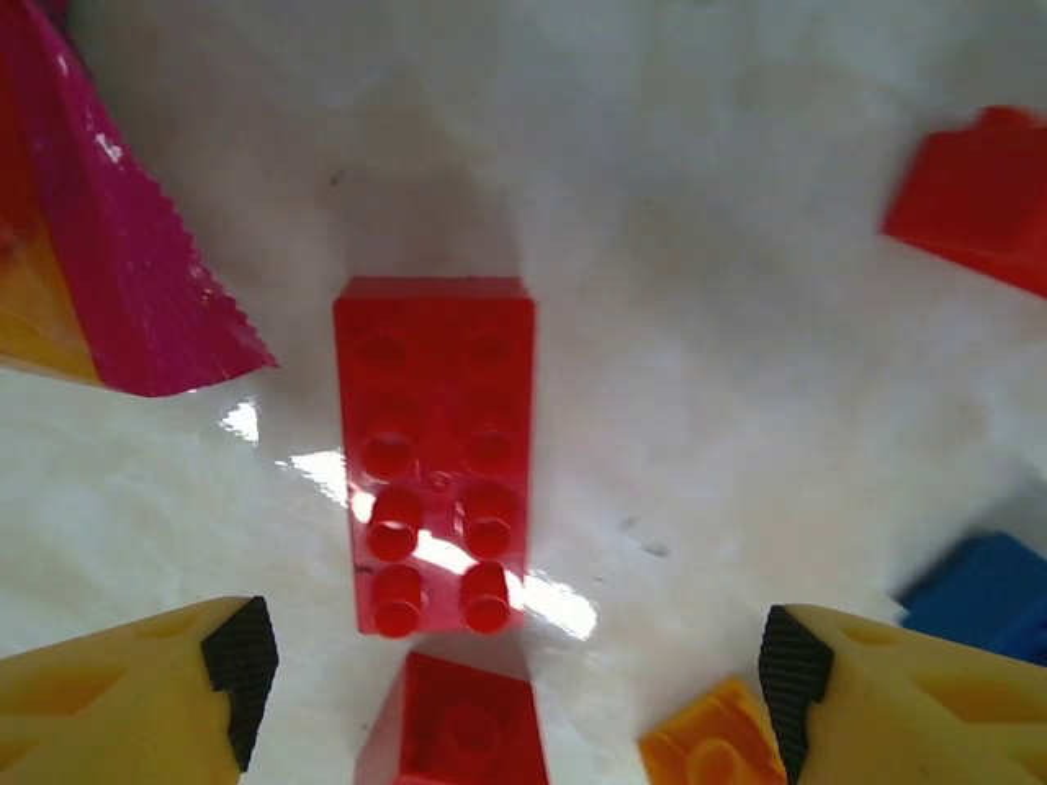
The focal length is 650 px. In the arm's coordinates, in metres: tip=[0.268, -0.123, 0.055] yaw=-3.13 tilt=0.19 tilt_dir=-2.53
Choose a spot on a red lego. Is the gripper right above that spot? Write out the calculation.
Red lego: at (434, 350)
Where the gripper would land: (500, 552)
Offset right in the picture: about -0.011 m
Offset up in the picture: about 0.037 m
Picture right, in the arm's axes = (cos(yaw), sin(yaw)) = (cos(-3.13), sin(-3.13)) = (-1.000, -0.012)
Picture up, in the arm's axes = (-sin(yaw), cos(yaw)) = (0.012, -1.000)
Move = offset right * picture right + offset up * picture up = -0.011 * (-1.000, -0.012) + 0.037 * (0.012, -1.000) = (0.011, -0.037) m
New position = tip + move = (0.268, -0.123) + (0.011, -0.037) = (0.279, -0.160) m
Length of the move = sqrt(0.011^2 + (-0.037)^2) = 0.039 m
Lined up (within 0.02 m)? 0.039 >= 0.02, so no
